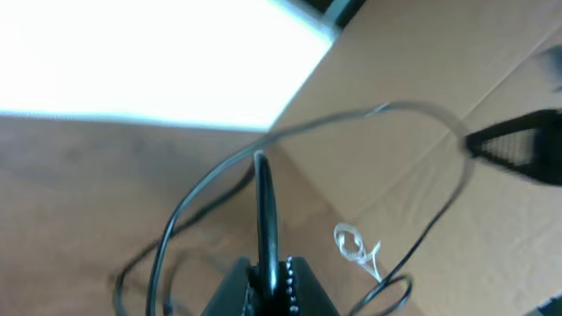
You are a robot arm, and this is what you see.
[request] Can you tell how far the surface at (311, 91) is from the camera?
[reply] 110.1 cm
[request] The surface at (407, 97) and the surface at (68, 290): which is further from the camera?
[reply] the surface at (407, 97)
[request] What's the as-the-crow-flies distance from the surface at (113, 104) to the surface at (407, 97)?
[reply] 71.4 cm
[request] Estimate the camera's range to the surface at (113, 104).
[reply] 70.4 cm
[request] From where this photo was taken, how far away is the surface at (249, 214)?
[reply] 78.2 cm
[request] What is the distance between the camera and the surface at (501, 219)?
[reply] 83.8 cm
